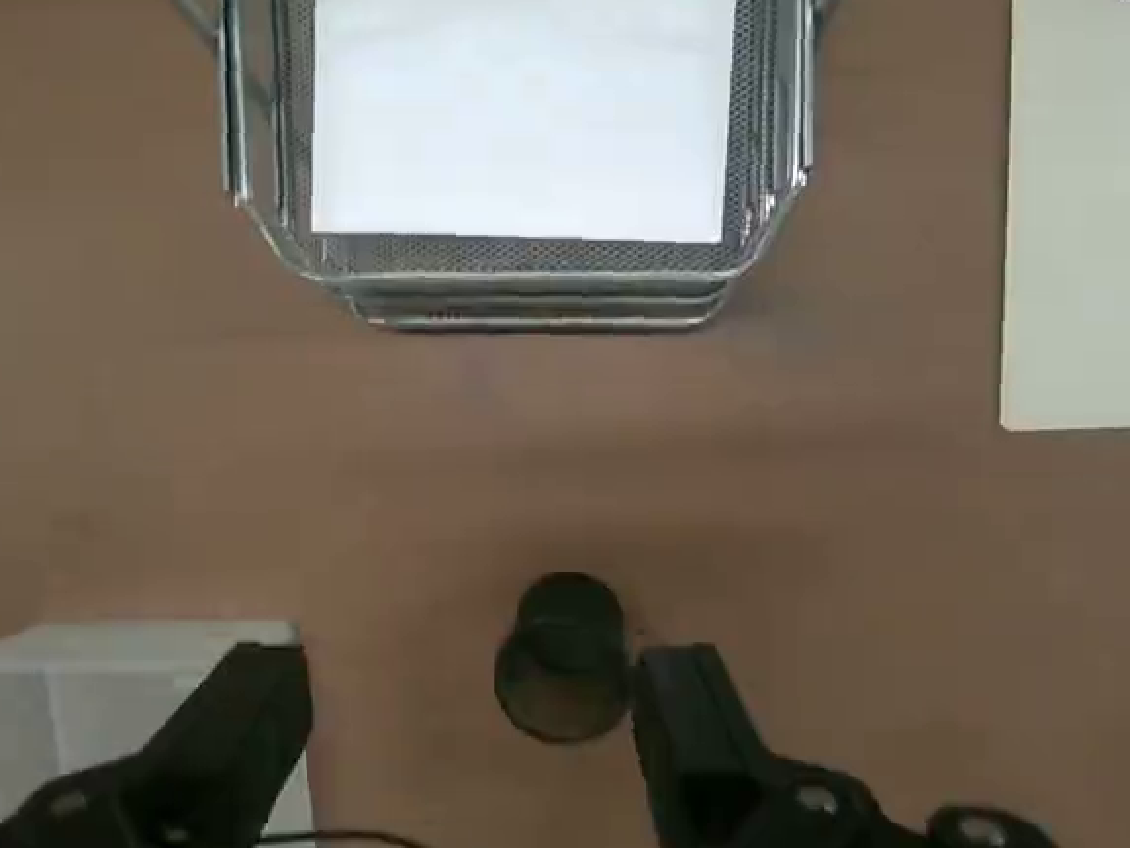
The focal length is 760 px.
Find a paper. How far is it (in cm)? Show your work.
Position in the image: (529, 102)
Edges: (316, 94), (729, 94)
Span in the image = 729 - 316 = 413 px
Physical span ≈ 20.9 cm
Depth = focal length * physical span / span in the image = 760 * 20.9 / 413 = 38.5 cm
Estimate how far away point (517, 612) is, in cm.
57.9
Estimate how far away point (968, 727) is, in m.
0.559
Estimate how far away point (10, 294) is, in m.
0.589
